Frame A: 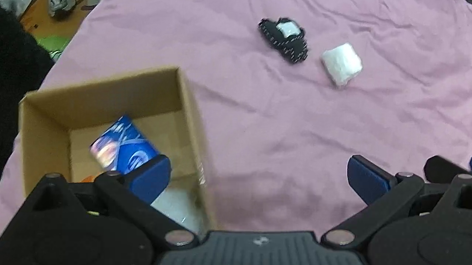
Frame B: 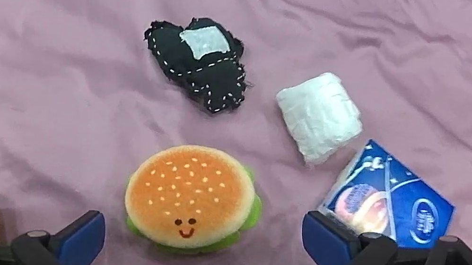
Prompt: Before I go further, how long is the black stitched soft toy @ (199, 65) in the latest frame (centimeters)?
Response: About 7.0 cm.

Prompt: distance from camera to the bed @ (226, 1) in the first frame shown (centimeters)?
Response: Roughly 35.8 cm.

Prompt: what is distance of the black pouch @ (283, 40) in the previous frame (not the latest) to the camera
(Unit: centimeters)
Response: Estimated at 32.8 cm.

